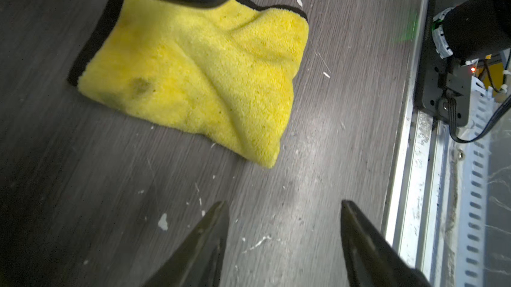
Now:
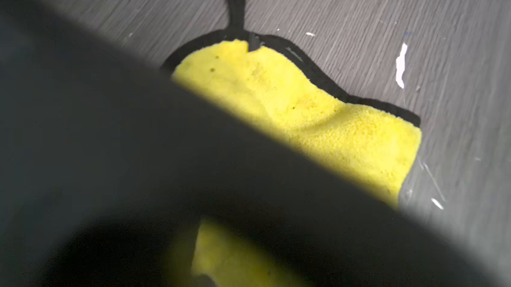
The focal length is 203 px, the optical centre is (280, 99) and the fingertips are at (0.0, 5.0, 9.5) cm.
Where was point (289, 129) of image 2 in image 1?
[224, 30]
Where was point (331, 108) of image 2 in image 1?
[251, 15]
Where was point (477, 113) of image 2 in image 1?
[348, 20]
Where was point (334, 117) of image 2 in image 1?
[253, 20]
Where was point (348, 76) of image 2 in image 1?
out of view
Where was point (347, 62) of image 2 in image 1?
out of view
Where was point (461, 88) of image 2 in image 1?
[338, 5]
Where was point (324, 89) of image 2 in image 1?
[245, 4]
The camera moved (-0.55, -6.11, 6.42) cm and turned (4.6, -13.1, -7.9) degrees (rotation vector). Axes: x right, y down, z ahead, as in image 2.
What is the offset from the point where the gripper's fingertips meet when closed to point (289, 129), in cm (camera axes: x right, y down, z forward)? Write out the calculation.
Same point in image 1: (224, 30)
Lens distortion: small, but non-square pixels can throw off triangulation
Depth by eye ≈ 12.2 cm
Right of the camera = (x - centre x) · depth / focal length = (289 - 280) · 12.2 / 203 = 0.5 cm
Down from the camera = (y - centre y) · depth / focal length = (129 - 99) · 12.2 / 203 = 1.8 cm
From the fingertips = (right, down, depth) - fingertips = (0.5, 1.8, 12.2) - (0.0, 5.0, 9.5) = (0.5, -3.2, 2.7) cm
If I closed now, would that point be between the fingertips? no
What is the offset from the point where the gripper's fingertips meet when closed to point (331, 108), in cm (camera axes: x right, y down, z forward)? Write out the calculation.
Same point in image 1: (251, 15)
Lens distortion: small, but non-square pixels can throw off triangulation
Depth by eye ≈ 13.1 cm
Right of the camera = (x - centre x) · depth / focal length = (331 - 280) · 13.1 / 203 = 3.3 cm
Down from the camera = (y - centre y) · depth / focal length = (108 - 99) · 13.1 / 203 = 0.6 cm
From the fingertips = (right, down, depth) - fingertips = (3.3, 0.6, 13.1) - (0.0, 5.0, 9.5) = (3.3, -4.4, 3.6) cm
If I closed now, would that point be between the fingertips? no
